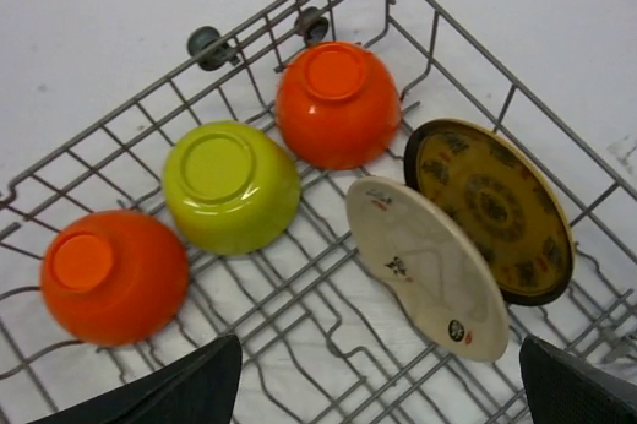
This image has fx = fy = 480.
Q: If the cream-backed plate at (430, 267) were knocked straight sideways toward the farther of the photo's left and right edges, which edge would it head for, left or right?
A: Left
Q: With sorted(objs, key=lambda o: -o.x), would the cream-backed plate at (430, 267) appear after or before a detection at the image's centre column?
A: Before
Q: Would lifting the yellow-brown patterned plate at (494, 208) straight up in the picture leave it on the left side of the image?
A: No
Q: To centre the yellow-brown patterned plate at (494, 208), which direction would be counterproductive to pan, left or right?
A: Left
